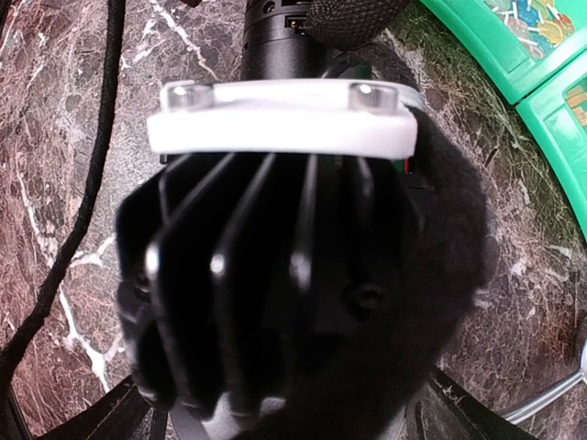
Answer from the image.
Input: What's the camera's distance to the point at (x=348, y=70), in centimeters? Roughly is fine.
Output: ~9 cm
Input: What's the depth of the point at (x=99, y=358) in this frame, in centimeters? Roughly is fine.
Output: ~16 cm
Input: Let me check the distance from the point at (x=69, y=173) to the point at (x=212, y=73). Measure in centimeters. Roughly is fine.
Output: ~12 cm
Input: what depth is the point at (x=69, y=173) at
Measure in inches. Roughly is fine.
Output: ~7 in
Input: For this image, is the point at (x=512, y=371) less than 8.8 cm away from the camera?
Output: no
